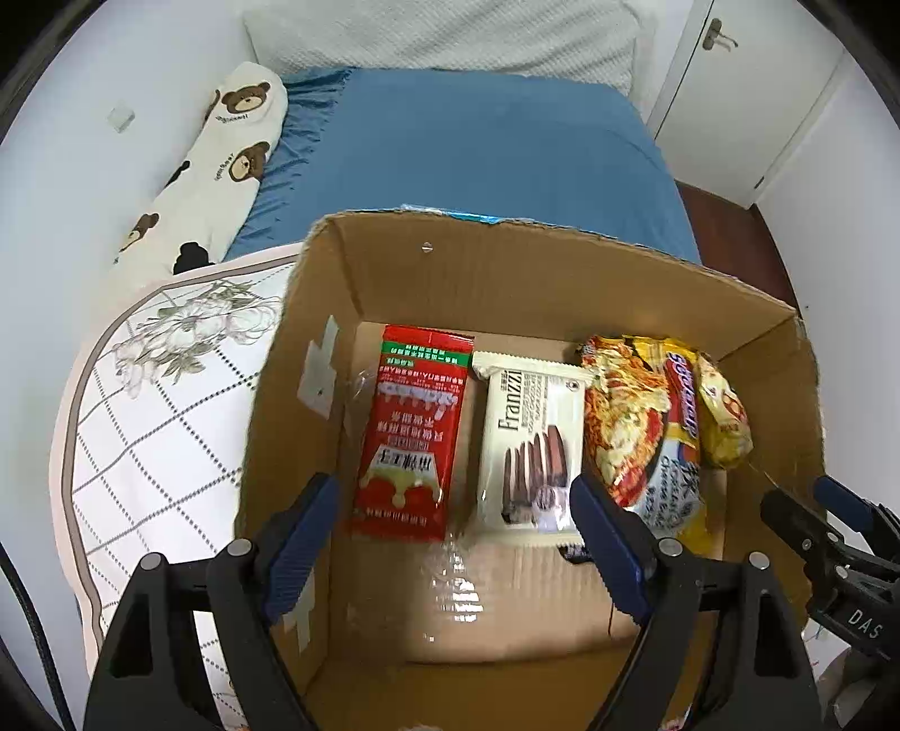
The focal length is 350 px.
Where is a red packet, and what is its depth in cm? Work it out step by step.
Location: (414, 433)
Opposite edges: (396, 538), (427, 329)
Span in the image = √((427 − 396)² + (538 − 329)²) = 211 px
Actual span ≈ 12.5 cm
Distance from the camera = focal length × actual span ÷ span in the image = 350 × 12.5 ÷ 211 = 20.7 cm
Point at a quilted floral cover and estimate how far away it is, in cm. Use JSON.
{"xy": [163, 388], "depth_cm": 18.4}
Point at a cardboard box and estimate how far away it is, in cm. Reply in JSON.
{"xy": [315, 360], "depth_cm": 15.2}
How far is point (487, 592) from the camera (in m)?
0.177
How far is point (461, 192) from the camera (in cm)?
65.2
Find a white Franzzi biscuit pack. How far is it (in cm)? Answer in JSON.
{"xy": [532, 445], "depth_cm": 17.9}
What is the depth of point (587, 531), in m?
0.089
